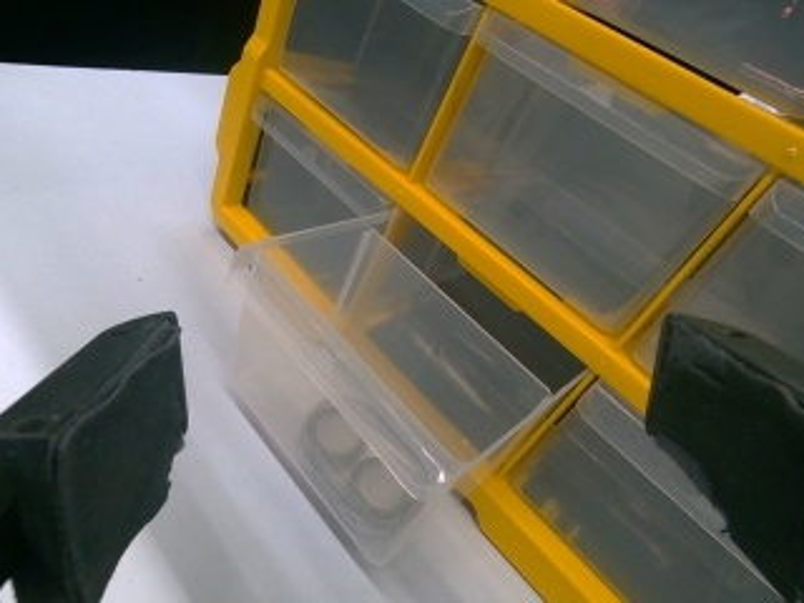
The true width of the drawer at <594, 182> is 79 millimeters.
The real-world distance between the organizer at <606, 488> and the drawer at <594, 182> is approximately 130 millimeters.
Tip to tip, the drawer at <594, 182> measures about 111 millimeters.
